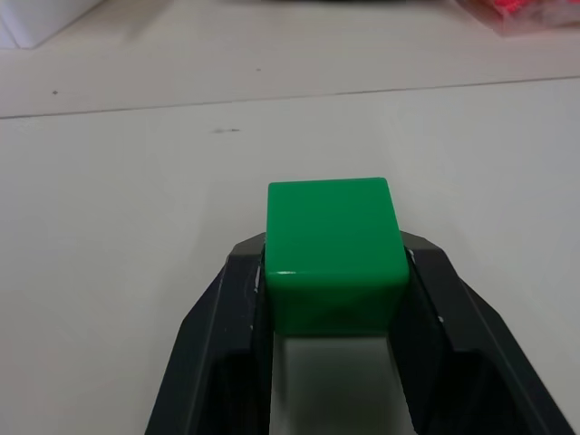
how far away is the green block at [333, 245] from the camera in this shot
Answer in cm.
7.4 centimetres.
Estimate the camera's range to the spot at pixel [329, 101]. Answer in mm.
169 millimetres.
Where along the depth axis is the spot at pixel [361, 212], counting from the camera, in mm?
79 millimetres.
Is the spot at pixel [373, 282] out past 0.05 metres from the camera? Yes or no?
Yes.
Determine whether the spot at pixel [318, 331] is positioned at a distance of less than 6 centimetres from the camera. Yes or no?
No.
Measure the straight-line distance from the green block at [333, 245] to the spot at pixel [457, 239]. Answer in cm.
5.7 centimetres.
